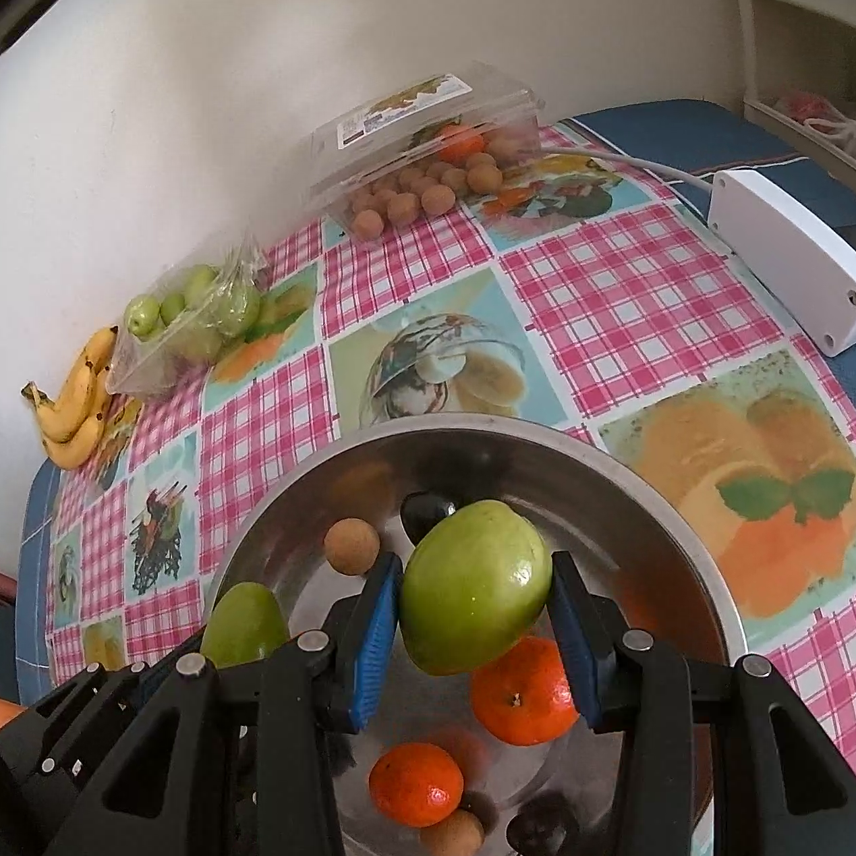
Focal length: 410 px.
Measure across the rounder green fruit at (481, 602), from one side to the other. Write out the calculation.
Actual size ≈ 3.8 cm
Edge pixels: (420, 540), (518, 639)
Size in pixels = √((518 − 420)² + (639 − 540)²) = 139 px
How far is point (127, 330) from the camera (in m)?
0.30
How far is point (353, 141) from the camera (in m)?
0.22
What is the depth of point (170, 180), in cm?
25.7
